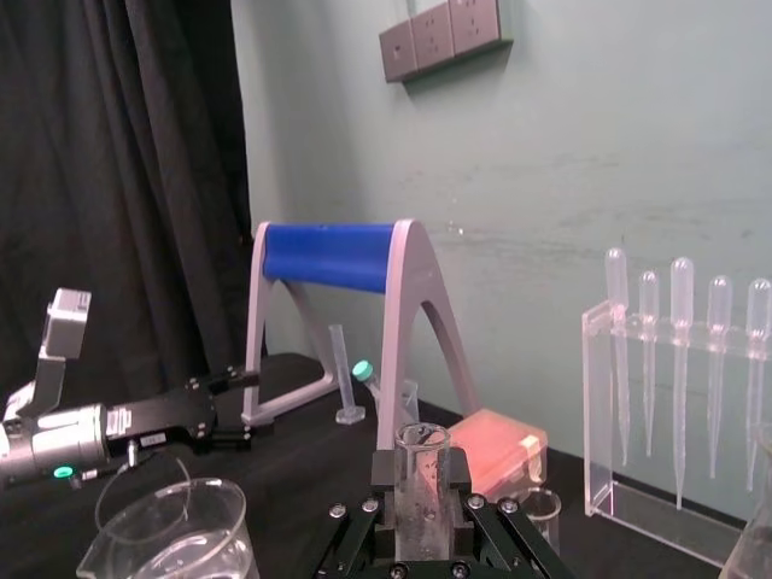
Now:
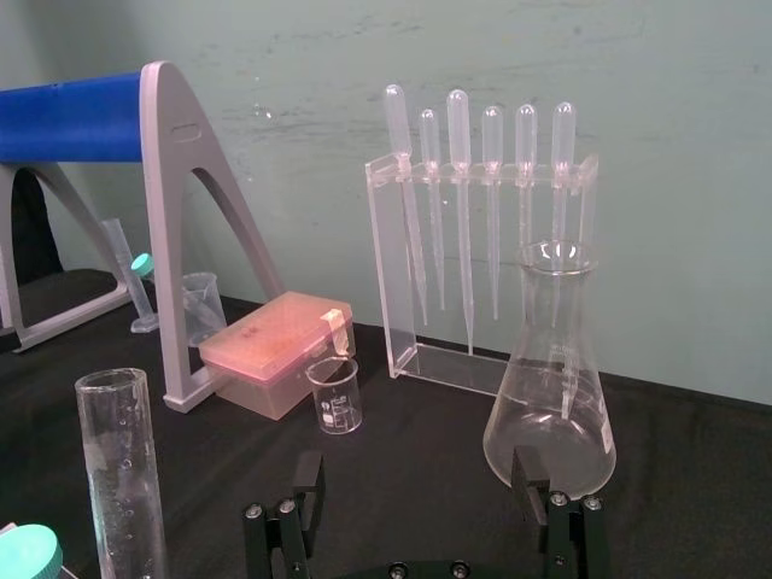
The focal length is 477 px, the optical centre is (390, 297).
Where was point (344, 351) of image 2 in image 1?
[537, 477]
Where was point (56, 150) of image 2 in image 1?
[311, 273]
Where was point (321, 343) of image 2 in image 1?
[519, 469]
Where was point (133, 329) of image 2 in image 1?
[337, 419]
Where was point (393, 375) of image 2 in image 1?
[588, 513]
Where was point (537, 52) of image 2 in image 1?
[751, 190]
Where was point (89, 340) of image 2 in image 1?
[303, 424]
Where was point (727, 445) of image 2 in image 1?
out of view
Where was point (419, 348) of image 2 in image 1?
[614, 486]
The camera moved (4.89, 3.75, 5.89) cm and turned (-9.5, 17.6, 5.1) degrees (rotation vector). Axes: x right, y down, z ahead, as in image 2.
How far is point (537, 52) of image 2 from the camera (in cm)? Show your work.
Same point in image 1: (751, 190)
Lens distortion: small
Without the rotation = (751, 190) rotated by (9.5, -17.6, -5.1) degrees = (559, 104)
Disparity in y = 104 − 52 = 52 px
Pixels from centre = 104 − 297 = -193 px
Depth = (focal length × move down − pixels from centre × move ahead) ÷ disparity = (477 × 3.75 − (-193) × 5.89) ÷ 52 = (1788.75 − (-1136.77)) ÷ 52 = 2925.52 ÷ 52 = 56.3 cm
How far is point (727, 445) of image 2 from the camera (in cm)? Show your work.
Same point in image 1: out of view, so can't triangulate
Estimated depth ≈ 31.9 cm
